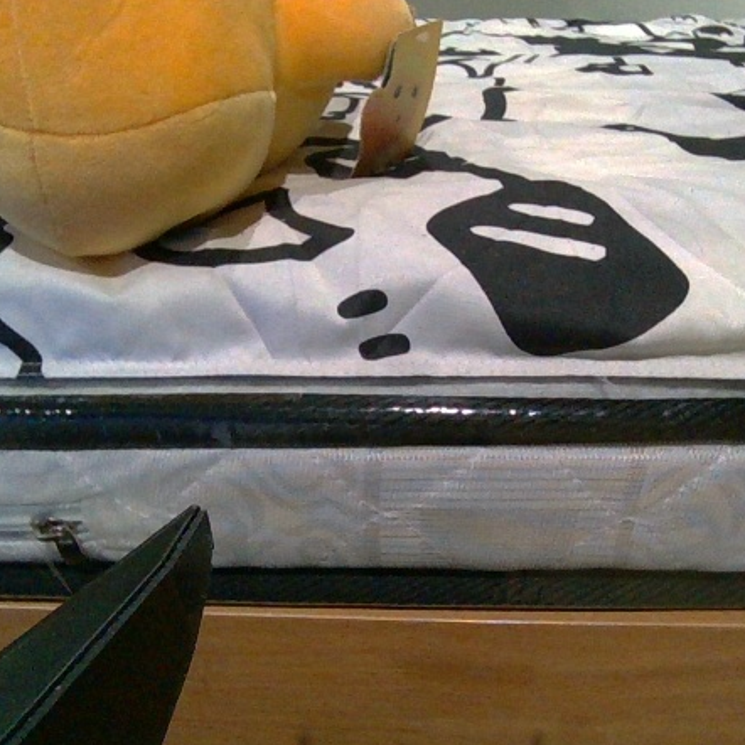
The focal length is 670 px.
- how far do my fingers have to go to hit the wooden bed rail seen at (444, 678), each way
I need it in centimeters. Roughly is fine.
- left: 0 centimeters; down: 13 centimeters; forward: 7 centimeters
